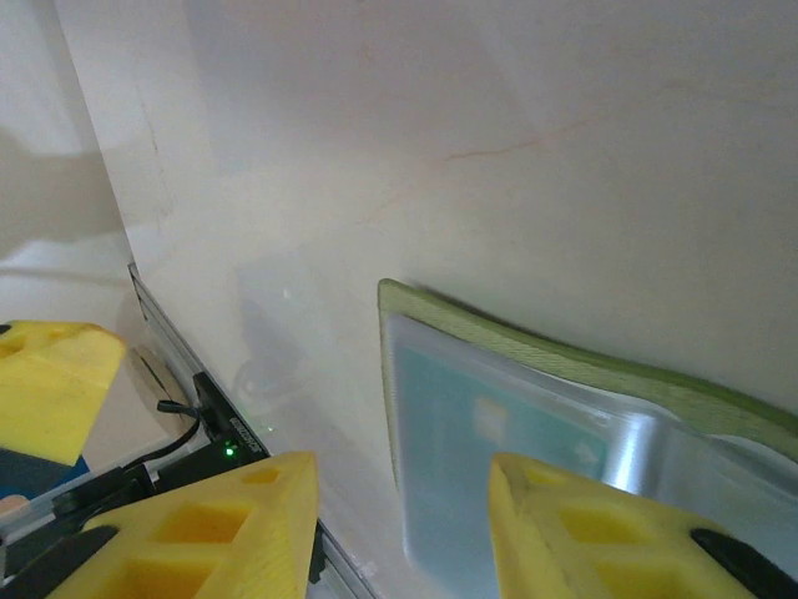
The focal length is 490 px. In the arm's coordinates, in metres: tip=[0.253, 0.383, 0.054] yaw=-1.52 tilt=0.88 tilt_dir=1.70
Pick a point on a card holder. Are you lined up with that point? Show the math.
Card holder: at (561, 360)
Going straight down, the gripper lands at: (510, 403)
Error right in the picture ≈ 0.009 m
Error up in the picture ≈ 0.018 m
Picture right, in the arm's axes = (cos(yaw), sin(yaw)) = (cos(-1.52), sin(-1.52)) = (0.051, -0.999)
Picture up, in the arm's axes = (-sin(yaw), cos(yaw)) = (0.999, 0.051)
Move = error right × picture right + error up × picture up = 0.009 × (0.051, -0.999) + 0.018 × (0.999, 0.051) = (0.018, -0.008) m
New position = tip + move = (0.253, 0.383) + (0.018, -0.008) = (0.271, 0.375) m
Length of the move = √(0.018² + (-0.008)²) = 0.01970 m
Lined up (within 0.02 m)? 0.01970 < 0.02, so yes
